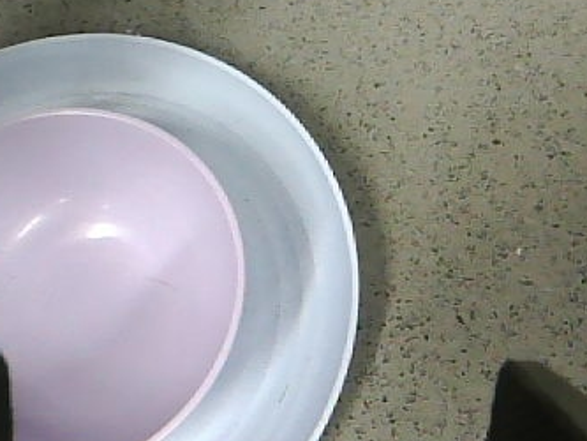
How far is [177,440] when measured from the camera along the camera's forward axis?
0.327 m

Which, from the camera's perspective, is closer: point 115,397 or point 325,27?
point 115,397

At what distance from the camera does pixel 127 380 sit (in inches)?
12.97

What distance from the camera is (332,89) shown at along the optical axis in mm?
392

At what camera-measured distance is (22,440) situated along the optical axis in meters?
0.310

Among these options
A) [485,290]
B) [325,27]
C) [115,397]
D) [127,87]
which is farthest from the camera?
[325,27]

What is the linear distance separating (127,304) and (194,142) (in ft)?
0.249

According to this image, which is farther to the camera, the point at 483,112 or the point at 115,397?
the point at 483,112

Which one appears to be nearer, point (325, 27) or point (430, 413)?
point (430, 413)

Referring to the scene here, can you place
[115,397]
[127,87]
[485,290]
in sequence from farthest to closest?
[127,87] > [485,290] > [115,397]

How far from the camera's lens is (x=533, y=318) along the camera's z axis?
0.346m

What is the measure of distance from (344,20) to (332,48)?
0.017m

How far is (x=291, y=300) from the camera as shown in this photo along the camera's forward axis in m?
0.342

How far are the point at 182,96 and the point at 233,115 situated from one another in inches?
1.00

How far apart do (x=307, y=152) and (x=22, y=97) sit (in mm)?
129

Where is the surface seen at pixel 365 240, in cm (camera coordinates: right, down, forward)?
(3.0, 0.8, 36.2)

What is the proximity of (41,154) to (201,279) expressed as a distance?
0.079 metres

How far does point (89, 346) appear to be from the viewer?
1.116ft

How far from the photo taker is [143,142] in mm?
324

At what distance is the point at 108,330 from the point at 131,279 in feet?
0.072

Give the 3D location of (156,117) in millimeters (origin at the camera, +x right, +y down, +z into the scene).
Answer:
(-59, -45, 375)

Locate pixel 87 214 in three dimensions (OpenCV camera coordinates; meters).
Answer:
(-0.084, -0.003, 0.354)

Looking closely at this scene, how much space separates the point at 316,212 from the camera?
1.129ft
